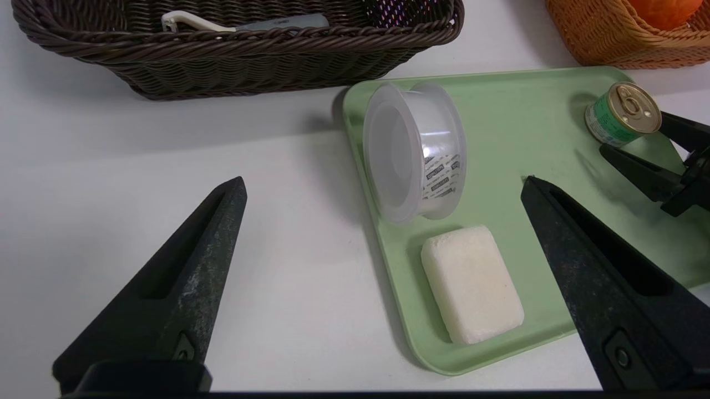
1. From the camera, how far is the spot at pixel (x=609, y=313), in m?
0.077 m.
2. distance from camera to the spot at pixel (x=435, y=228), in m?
0.317 m.
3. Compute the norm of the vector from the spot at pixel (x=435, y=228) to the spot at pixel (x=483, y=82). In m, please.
0.188 m.
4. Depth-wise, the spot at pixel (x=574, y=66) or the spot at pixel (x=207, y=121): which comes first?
The spot at pixel (x=207, y=121).
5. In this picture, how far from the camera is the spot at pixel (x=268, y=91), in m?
0.329 m.
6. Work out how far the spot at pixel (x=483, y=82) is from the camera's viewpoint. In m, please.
0.395 m.
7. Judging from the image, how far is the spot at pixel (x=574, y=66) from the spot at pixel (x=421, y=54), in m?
0.207 m.
